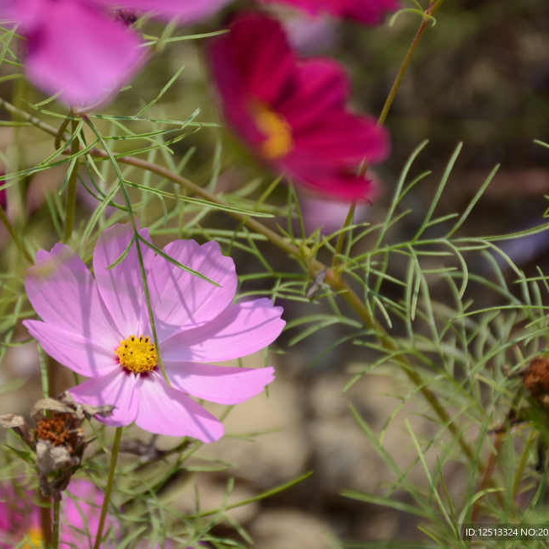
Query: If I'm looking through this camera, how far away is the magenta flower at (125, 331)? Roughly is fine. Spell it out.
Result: twenty-two centimetres
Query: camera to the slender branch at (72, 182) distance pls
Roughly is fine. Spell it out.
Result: twenty-one centimetres
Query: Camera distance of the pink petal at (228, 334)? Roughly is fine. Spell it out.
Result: twenty-one centimetres
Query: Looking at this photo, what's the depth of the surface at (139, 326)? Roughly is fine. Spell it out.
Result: twenty-two centimetres
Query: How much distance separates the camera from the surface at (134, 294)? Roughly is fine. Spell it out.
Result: twenty-two centimetres
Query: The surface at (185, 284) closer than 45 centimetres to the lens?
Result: yes
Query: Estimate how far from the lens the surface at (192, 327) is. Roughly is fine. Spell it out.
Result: twenty-one centimetres
